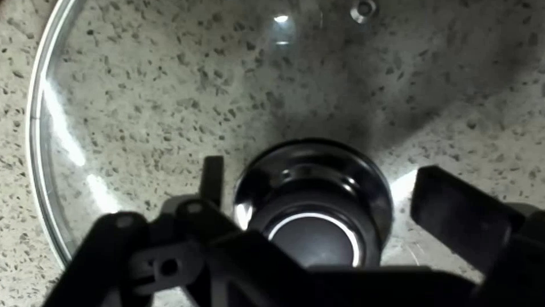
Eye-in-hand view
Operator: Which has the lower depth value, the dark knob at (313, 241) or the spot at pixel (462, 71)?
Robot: The dark knob at (313, 241).
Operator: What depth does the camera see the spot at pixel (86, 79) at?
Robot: Approximately 7.4 in.
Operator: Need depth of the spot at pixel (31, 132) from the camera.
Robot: Approximately 7.9 in.
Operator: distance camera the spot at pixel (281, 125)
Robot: Approximately 7.4 in.
